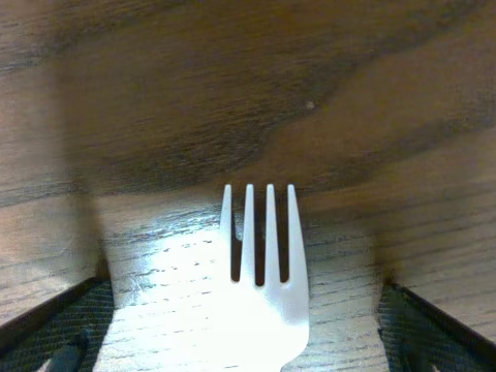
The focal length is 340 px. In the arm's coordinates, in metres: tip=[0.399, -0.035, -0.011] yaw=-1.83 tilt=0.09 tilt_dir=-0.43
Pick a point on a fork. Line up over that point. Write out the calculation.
Fork: pixel (265, 324)
Spot straight below the gripper: (242, 305)
Error right in the image ≈ 0.007 m
Error up in the image ≈ -0.007 m
Image right, in the arm's axes = (cos(yaw), sin(yaw)) = (cos(-1.83), sin(-1.83)) = (-0.256, -0.967)
Image up, in the arm's axes = (-sin(yaw), cos(yaw)) = (0.967, -0.256)
Move = error right × image right + error up × image up = 0.007 × (-0.256, -0.967) + (-0.007) × (0.967, -0.256) = (-0.009, -0.005) m
Target = tip + move = (0.399, -0.035) + (-0.009, -0.005) = (0.390, -0.040) m
Length of the move = √((-0.009)² + (-0.005)²) = 0.010 m
Lined up to begin with (within 0.02 m)? 0.010 < 0.02, so yes
